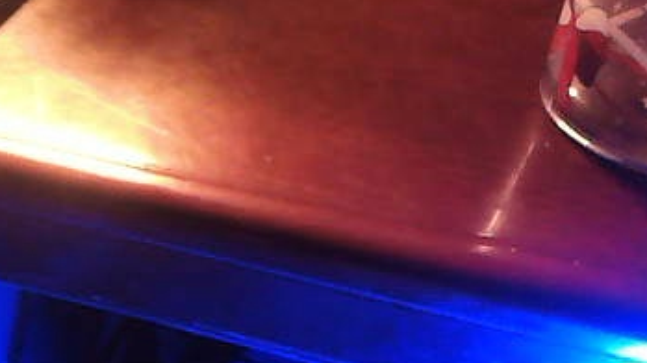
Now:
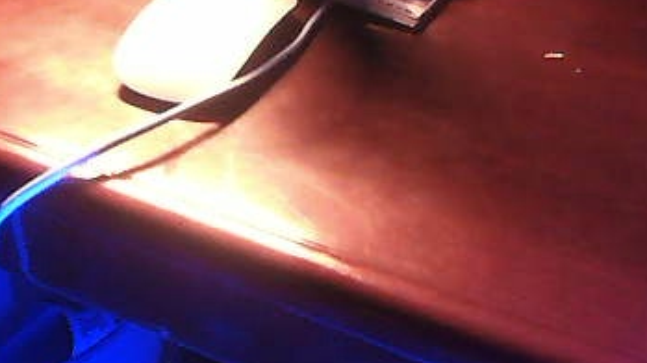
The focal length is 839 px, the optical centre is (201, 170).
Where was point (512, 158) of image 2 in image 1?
[276, 41]
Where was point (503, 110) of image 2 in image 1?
out of view
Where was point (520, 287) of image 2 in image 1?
[278, 166]
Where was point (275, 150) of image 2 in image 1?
[36, 59]
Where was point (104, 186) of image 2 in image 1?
out of view
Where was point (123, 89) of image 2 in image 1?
out of view
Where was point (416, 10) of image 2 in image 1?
out of view
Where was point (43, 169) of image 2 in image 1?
out of view
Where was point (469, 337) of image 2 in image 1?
[230, 222]
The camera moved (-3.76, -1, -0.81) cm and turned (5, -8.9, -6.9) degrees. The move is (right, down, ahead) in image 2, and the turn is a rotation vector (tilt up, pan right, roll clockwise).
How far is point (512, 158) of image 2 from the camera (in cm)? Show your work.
Same point in image 1: (276, 41)
Lens distortion: small
Corrected for the turn = (276, 41) rotated by (-5, 8.9, 6.9) degrees = (420, 131)
Shift in x = 420 - 512 = -92 px
Pixels from centre = 420 - 201 = 219 px
Depth = (focal length * move right - pixels from centre * move ahead) / shift = (839 * (-3.76) - 219 * (-0.81)) / (-92) = (-3154.64 - (-177.39)) / (-92) = -2977.25 / (-92) = 32.4 cm
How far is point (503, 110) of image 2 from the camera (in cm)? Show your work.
Same point in image 1: out of view, so can't triangulate
Depth: about 35.7 cm
